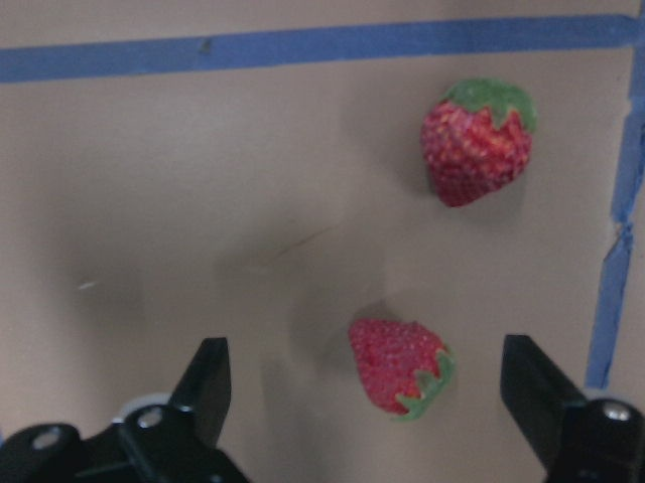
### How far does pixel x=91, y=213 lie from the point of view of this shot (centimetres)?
15

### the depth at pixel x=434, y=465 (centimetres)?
19

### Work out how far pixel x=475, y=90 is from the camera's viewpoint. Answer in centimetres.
13

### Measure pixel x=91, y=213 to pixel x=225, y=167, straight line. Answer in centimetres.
5

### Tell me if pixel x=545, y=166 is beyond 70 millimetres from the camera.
yes

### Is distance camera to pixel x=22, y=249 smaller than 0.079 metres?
no

